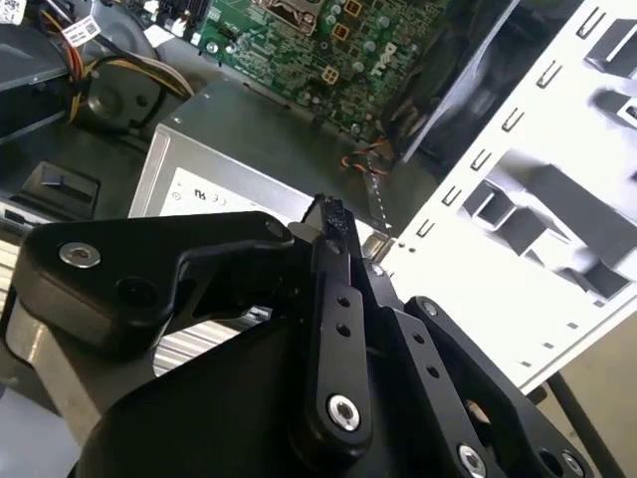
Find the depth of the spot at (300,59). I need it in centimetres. 31.3 cm
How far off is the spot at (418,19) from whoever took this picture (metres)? 0.298 m
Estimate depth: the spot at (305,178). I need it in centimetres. 23.6 cm
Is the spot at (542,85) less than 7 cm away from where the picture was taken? nope
